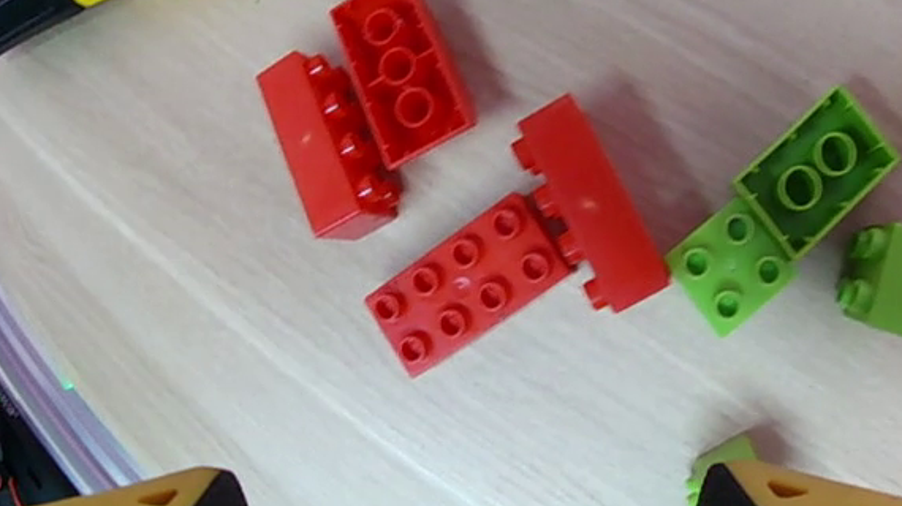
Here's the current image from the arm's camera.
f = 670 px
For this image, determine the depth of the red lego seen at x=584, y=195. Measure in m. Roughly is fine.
about 0.19 meters
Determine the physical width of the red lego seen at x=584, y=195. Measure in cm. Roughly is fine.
about 2 centimeters
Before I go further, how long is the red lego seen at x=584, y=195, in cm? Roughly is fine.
about 6 centimeters
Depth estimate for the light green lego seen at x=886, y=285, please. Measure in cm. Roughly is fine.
about 16 centimeters
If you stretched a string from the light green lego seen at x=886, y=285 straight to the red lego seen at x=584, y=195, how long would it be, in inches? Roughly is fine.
about 4 inches
